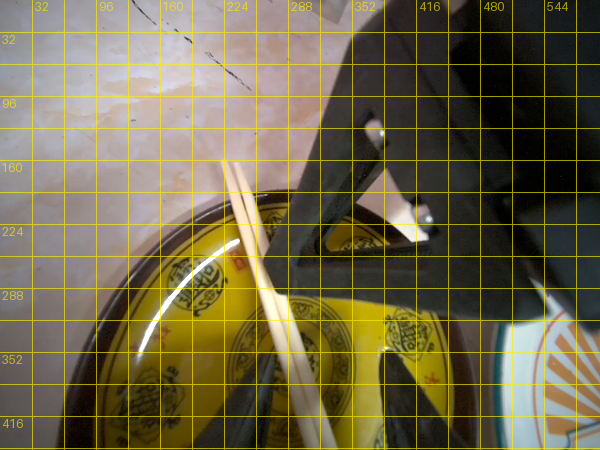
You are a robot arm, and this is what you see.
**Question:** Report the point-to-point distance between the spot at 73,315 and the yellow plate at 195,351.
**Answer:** ~53 millimetres

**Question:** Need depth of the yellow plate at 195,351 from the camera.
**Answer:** ~110 millimetres

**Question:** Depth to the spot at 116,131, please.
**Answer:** ~150 millimetres

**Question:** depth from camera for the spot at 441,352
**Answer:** ~111 millimetres

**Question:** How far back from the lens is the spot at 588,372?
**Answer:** ~116 millimetres

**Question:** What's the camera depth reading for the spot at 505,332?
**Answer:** ~107 millimetres

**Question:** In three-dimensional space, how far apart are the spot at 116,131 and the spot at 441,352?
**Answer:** ~198 millimetres

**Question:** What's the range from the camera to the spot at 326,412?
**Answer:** ~106 millimetres

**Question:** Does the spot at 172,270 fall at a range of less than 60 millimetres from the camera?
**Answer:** no

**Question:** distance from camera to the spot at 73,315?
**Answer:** ~116 millimetres

